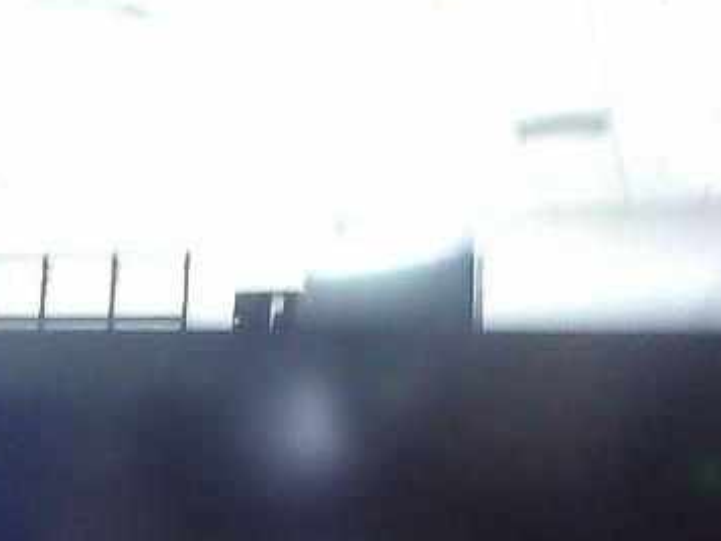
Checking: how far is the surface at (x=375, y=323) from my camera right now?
50.8 cm.
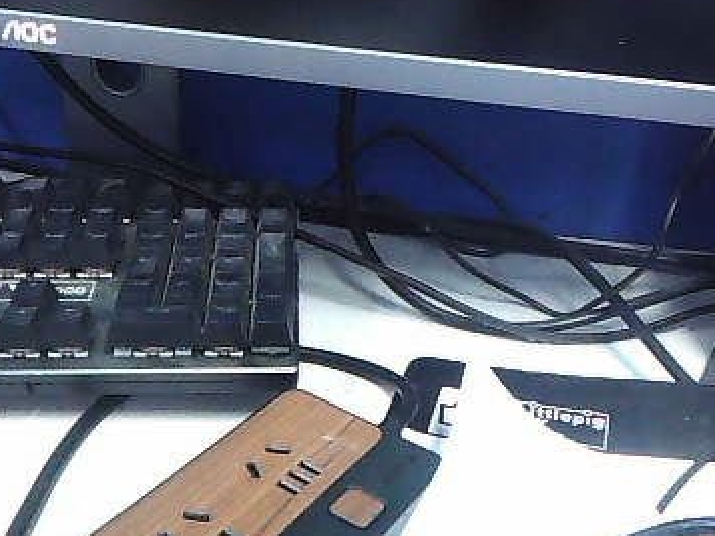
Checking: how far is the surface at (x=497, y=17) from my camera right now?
35.6 cm.
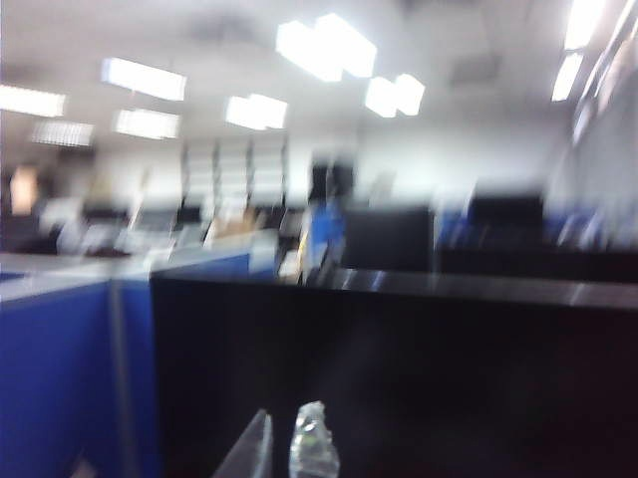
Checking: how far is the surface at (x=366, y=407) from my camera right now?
51.0 cm.
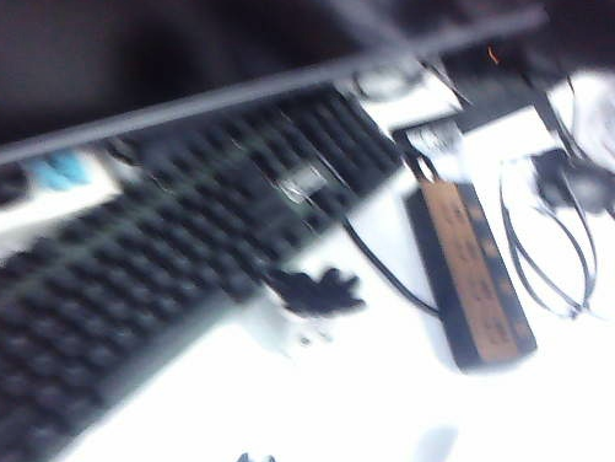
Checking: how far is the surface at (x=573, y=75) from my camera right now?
77.3 cm.
